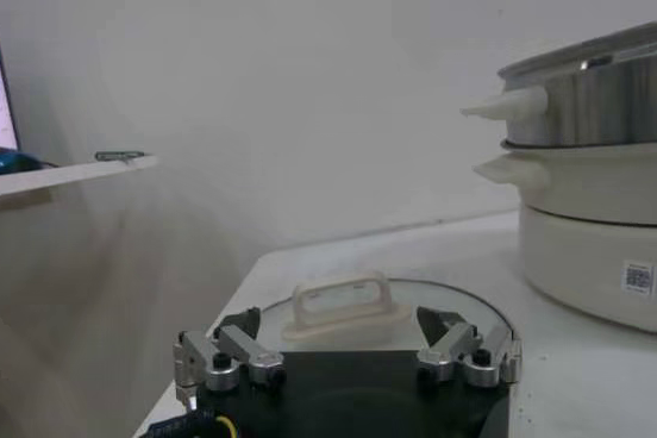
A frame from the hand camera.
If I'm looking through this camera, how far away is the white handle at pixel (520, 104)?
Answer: Estimated at 12.4 inches.
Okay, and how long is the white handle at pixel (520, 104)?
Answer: Roughly 3.1 inches.
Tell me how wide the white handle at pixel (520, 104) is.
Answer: Close to 0.9 inches.
